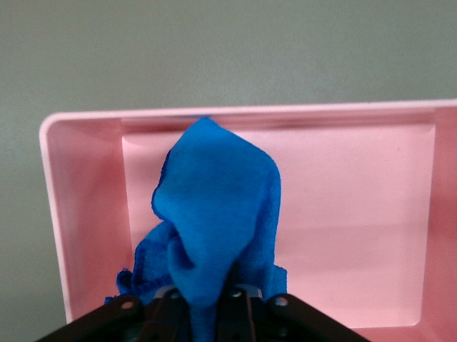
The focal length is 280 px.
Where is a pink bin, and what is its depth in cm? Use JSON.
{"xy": [367, 240], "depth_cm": 28.3}
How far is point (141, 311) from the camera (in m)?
0.11
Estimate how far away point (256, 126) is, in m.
0.26
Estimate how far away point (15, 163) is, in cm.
26.6
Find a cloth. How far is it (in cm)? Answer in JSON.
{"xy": [216, 197], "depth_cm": 12.4}
